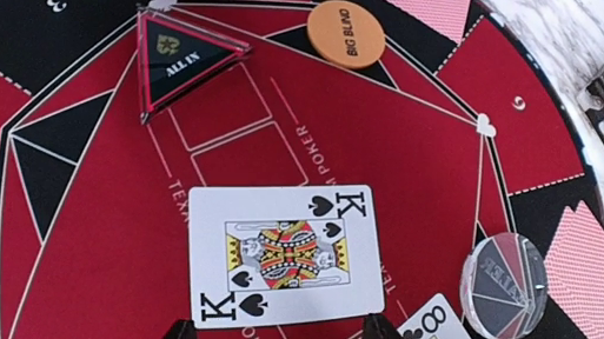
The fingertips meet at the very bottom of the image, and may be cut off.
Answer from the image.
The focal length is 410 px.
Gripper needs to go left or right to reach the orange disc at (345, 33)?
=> Right, I think.
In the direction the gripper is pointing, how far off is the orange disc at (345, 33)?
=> I'd say 17.1 centimeters.
